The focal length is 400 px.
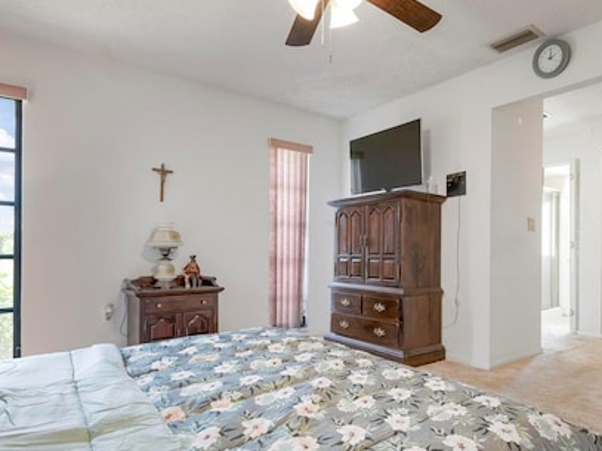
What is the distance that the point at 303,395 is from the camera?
1.24m

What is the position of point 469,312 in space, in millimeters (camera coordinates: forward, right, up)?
(3411, 1546, -797)

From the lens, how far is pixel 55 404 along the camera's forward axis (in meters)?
1.26

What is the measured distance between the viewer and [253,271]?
4.31m

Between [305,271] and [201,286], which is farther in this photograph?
[305,271]

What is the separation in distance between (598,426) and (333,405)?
6.43ft

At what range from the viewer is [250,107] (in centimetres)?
440

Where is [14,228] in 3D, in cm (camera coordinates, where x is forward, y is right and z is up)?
(345, -217, -4)

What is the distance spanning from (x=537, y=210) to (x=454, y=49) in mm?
1736

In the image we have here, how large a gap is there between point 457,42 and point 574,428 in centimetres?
289

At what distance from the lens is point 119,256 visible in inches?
146

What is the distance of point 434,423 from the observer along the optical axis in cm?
100

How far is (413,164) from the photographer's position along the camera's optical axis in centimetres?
375

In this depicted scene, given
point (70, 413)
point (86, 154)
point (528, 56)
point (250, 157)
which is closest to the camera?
point (70, 413)

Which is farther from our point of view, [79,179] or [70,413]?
[79,179]

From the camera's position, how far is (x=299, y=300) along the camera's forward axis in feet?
15.4

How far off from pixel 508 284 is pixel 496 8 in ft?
7.28

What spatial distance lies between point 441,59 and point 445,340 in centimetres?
253

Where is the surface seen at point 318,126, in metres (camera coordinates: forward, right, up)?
(4.89, 0.25, 1.17)

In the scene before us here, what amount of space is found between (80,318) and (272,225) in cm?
197

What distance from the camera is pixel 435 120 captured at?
388 cm

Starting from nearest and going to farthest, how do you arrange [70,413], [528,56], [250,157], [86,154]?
[70,413] < [528,56] < [86,154] < [250,157]
